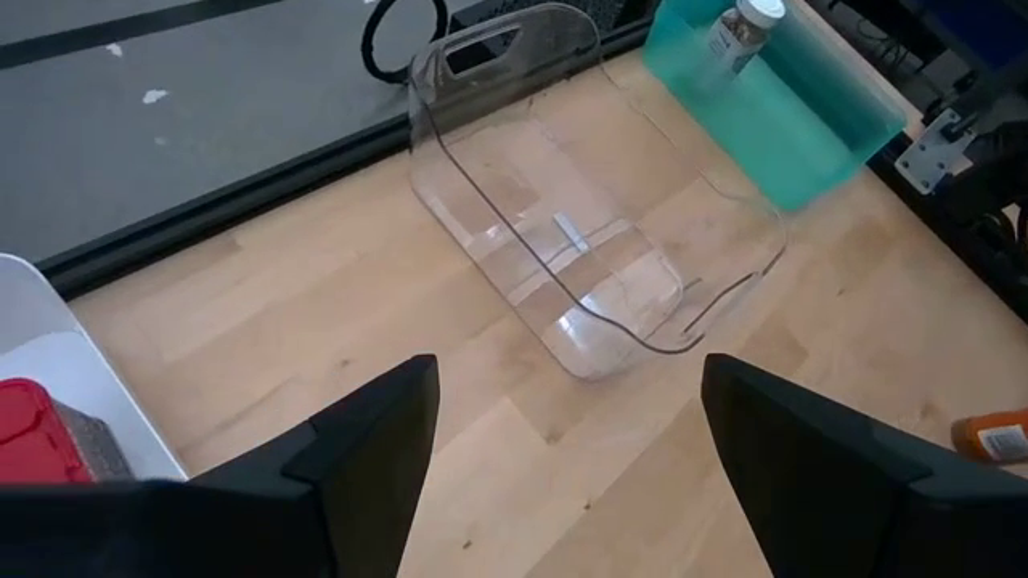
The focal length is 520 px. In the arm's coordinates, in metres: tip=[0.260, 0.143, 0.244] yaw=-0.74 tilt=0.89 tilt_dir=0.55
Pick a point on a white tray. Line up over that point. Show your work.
White tray: pixel (66, 347)
Spot straight below the gripper: (406, 510)
Error right in the image ≈ -0.204 m
Error up in the image ≈ 0.080 m
Image right, in the arm's axes = (cos(yaw), sin(yaw)) = (cos(-0.74), sin(-0.74)) = (0.738, -0.674)
Image up, in the arm's axes = (-sin(yaw), cos(yaw)) = (0.674, 0.738)
Move = error right × image right + error up × image up = -0.204 × (0.738, -0.674) + 0.080 × (0.674, 0.738) = (-0.097, 0.197) m
New position = tip + move = (0.260, 0.143) + (-0.097, 0.197) = (0.163, 0.340) m
Length of the move = √((-0.097)² + 0.197²) = 0.220 m
Lined up to begin with (within 0.02 m)? 0.220 ≥ 0.02, so no
